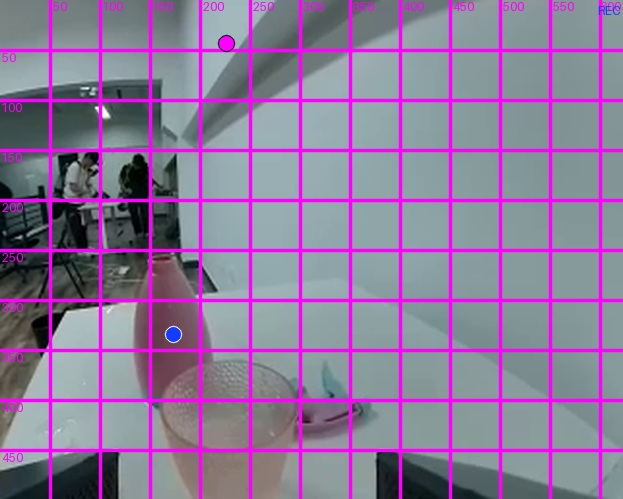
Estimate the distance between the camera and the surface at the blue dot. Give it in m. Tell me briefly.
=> 0.23 metres or so.
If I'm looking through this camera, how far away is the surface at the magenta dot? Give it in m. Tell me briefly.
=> About 1.18 metres.
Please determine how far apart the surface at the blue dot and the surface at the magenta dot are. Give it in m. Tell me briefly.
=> roughly 1.38 metres
